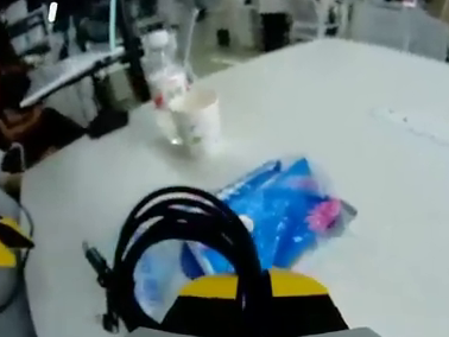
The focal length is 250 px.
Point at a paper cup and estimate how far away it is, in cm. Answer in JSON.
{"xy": [195, 113], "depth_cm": 30.0}
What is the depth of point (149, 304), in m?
0.172
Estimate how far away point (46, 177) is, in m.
0.370
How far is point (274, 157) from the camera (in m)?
0.334
